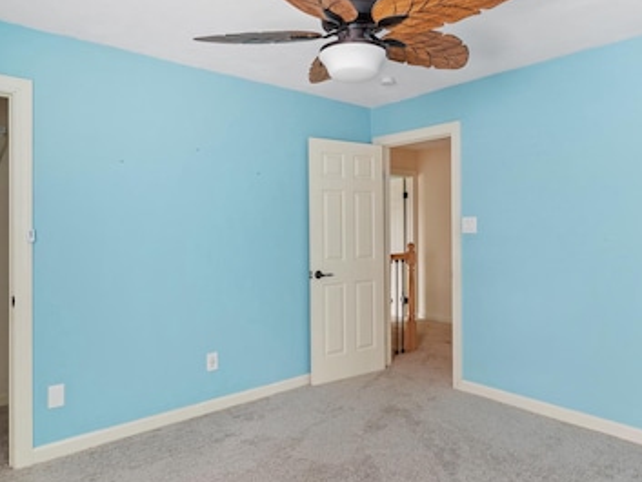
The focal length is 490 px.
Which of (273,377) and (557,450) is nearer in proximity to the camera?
(557,450)

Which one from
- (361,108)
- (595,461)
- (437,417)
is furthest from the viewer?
(361,108)

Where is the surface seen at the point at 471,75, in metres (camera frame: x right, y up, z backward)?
(1.11, 1.21, -3.49)

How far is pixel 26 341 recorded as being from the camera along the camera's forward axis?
273 cm

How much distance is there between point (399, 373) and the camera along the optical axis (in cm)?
421

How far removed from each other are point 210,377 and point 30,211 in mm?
1551

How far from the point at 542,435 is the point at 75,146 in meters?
3.25

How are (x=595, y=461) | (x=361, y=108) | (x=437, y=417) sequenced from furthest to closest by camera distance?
(x=361, y=108)
(x=437, y=417)
(x=595, y=461)

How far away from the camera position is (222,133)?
3.48 metres

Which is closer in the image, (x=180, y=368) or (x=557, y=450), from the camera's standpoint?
(x=557, y=450)

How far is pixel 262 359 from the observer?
3.73m

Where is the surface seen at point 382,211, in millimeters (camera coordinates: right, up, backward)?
(564, 267, -4347)

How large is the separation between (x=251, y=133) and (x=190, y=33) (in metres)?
0.99

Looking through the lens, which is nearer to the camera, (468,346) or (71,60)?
(71,60)

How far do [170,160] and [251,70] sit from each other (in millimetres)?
842

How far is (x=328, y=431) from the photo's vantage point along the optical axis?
3059 millimetres

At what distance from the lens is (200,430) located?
315cm

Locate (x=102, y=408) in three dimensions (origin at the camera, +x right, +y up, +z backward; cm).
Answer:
(-128, -99, -300)

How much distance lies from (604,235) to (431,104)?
1.67 meters

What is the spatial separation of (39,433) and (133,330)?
707mm

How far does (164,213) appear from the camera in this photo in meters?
3.21

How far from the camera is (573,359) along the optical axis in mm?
3114

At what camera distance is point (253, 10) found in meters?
2.38
